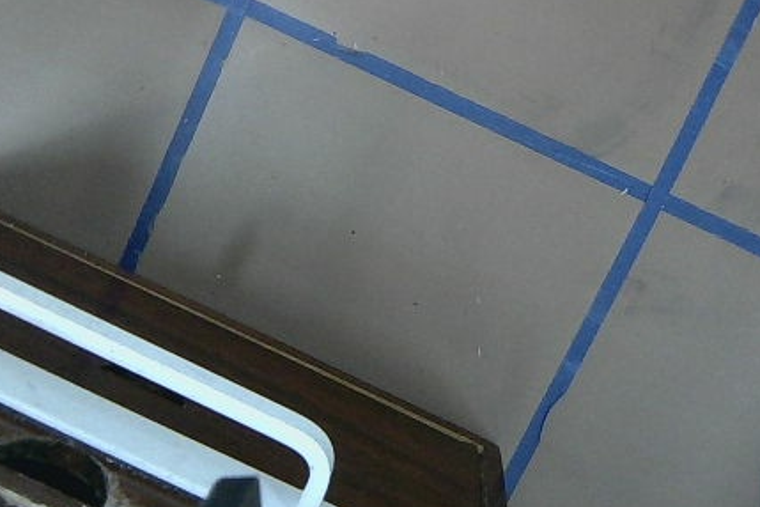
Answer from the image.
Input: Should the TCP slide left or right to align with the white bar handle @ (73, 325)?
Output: My answer: left.
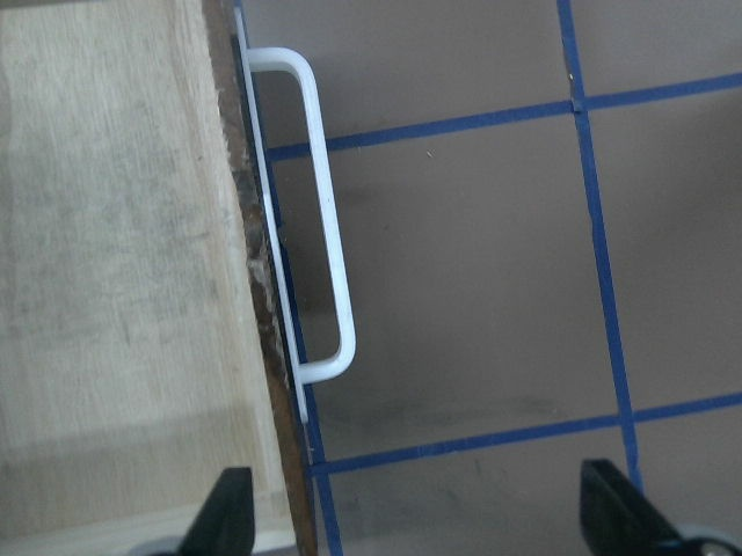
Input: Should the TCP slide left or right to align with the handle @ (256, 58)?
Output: My answer: left.
